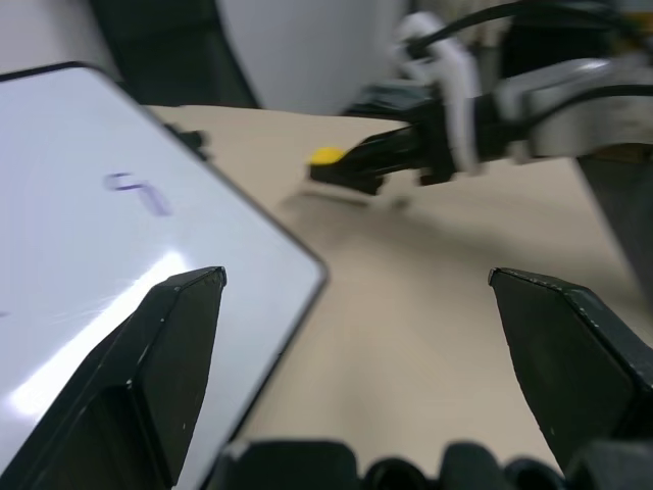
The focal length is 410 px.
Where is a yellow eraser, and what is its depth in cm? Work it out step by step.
Position in the image: (324, 155)
Opposite edges: (312, 156), (343, 156)
Apparent size = 343 - 312 = 31 px
Real size: about 2.6 cm
Depth = focal length * real size / apparent size = 410 * 2.6 / 31 = 34.4 cm
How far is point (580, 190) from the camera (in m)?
0.372
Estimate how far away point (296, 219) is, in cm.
34.2
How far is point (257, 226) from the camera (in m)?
0.242
